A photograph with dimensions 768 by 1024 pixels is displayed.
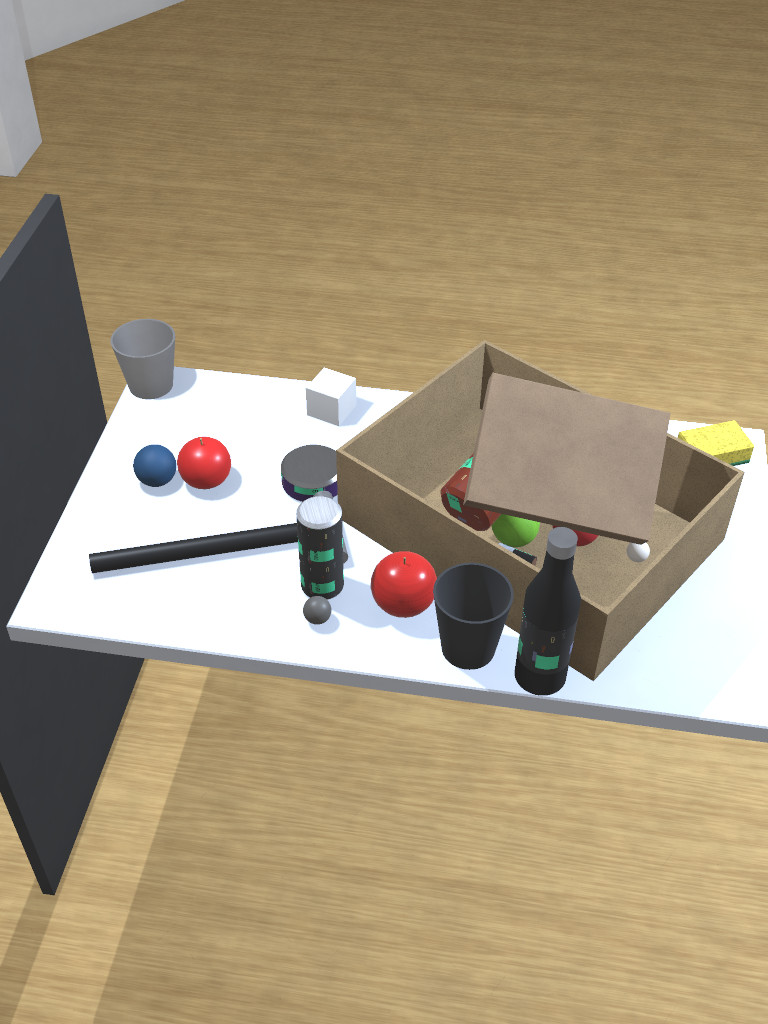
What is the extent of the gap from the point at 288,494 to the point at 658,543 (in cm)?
48.6

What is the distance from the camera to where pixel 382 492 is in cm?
144.9

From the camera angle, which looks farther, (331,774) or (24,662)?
(331,774)

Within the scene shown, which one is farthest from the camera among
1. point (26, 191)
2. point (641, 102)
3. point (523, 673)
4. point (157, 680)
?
point (641, 102)

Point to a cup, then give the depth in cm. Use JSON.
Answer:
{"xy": [149, 369], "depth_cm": 167.0}

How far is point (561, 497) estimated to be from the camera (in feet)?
4.545

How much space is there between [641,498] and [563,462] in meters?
0.101

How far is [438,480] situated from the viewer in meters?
1.599

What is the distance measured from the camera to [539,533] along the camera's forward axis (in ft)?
5.022

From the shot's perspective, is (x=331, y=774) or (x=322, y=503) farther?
(x=331, y=774)

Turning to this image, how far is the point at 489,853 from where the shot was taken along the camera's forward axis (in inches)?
77.48

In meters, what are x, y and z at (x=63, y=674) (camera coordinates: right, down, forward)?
(-0.496, 0.252, 1.835)

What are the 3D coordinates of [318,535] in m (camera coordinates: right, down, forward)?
(-0.075, 0.027, 1.366)

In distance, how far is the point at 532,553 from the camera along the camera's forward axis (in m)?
1.506

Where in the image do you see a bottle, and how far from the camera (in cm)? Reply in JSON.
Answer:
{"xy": [549, 618], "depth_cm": 125.8}

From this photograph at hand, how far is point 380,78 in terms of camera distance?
3965mm

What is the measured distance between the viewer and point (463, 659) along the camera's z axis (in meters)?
1.363

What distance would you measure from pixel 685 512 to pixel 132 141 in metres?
2.670

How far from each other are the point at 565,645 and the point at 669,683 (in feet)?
0.516
